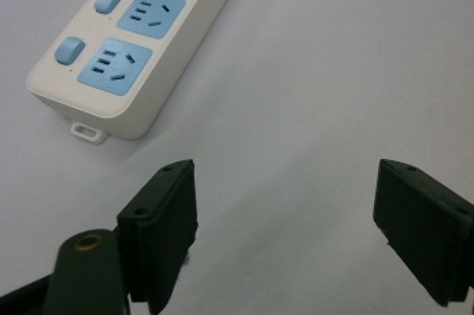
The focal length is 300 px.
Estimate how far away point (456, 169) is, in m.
0.169
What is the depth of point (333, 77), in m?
0.196
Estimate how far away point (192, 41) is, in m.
0.197
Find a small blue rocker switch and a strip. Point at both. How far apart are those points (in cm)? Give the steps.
Small blue rocker switch: at (70, 51), depth ≈ 17.4 cm
Strip: at (118, 56), depth ≈ 17.2 cm
Offset across the image ≈ 2.9 cm
Depth offset = 17.4 - 17.2 = 0.2 cm
Straight-line distance = sqrt(offset across the image^2 + depth offset^2) = sqrt(2.9^2 + 0.2^2) = 2.9 cm
